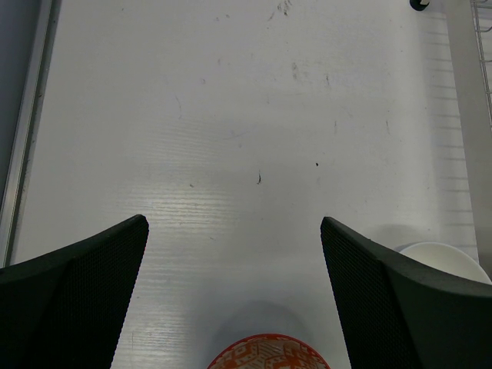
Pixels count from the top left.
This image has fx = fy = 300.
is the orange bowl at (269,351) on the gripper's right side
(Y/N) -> Y
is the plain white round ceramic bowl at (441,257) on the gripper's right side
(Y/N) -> Y
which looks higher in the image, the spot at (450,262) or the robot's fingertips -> the robot's fingertips
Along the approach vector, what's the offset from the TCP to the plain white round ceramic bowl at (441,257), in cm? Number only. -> 4.5
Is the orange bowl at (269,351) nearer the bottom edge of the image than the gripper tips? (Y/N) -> Y
